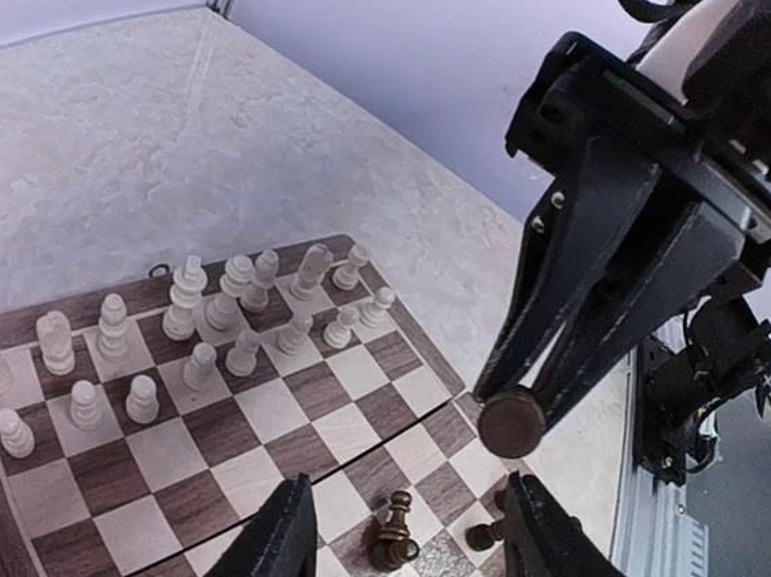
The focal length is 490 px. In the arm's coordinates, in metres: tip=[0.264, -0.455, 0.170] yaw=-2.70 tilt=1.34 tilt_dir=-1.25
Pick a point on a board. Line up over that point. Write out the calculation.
Board: pixel (106, 502)
Spot straight below the gripper: below the picture
Error right in the picture ≈ -0.076 m
Error up in the picture ≈ 0.018 m
Picture right, in the arm's axes = (cos(yaw), sin(yaw)) = (cos(-2.70), sin(-2.70)) = (-0.904, -0.427)
Picture up, in the arm's axes = (-sin(yaw), cos(yaw)) = (0.427, -0.904)
Move = error right × picture right + error up × picture up = -0.076 × (-0.904, -0.427) + 0.018 × (0.427, -0.904) = (0.076, 0.016) m
Goal = tip + move = (0.264, -0.455) + (0.076, 0.016) = (0.340, -0.439) m
Length of the move = √(0.076² + 0.016²) = 0.078 m
Lined up before the move (within 0.02 m)? 0.078 ≥ 0.02, so no
